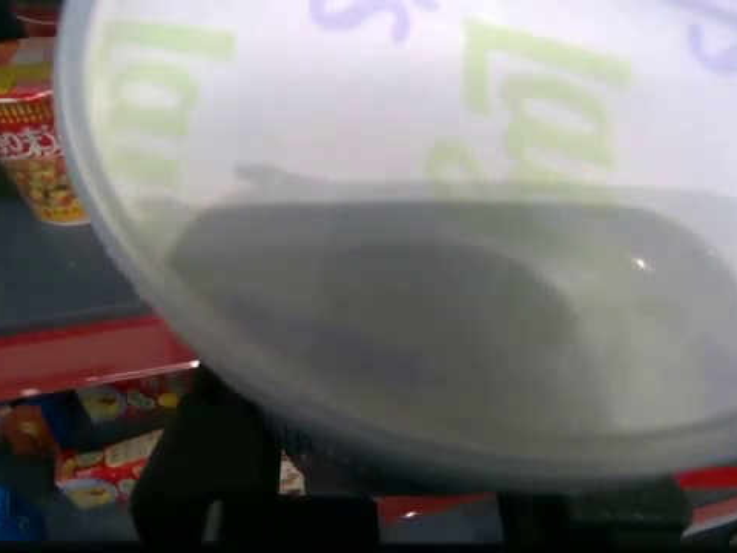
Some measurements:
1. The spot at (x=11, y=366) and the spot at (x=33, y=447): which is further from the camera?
spot at (x=33, y=447)
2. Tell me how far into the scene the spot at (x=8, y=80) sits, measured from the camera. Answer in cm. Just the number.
27.9
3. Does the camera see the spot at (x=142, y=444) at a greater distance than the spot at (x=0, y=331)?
Yes
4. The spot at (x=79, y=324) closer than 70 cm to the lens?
Yes
